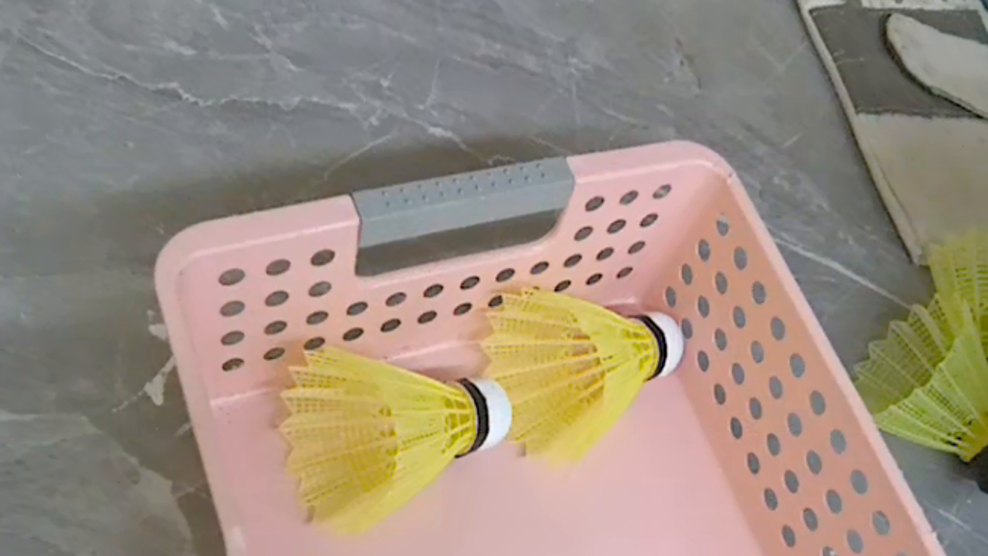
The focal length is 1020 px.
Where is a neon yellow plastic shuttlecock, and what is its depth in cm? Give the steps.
Position in the image: (382, 421)
Edge pixels: (374, 525), (406, 371)
Apparent size = √((406 - 374)² + (525 - 371)²) = 157 px
Physical size ≈ 4.9 cm
Distance = focal length × physical size / apparent size = 1020 × 4.9 / 157 = 31.8 cm
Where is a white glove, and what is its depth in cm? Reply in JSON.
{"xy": [928, 74], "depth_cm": 56.4}
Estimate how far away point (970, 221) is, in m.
0.523
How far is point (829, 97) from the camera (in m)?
0.545
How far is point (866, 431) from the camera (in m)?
0.346
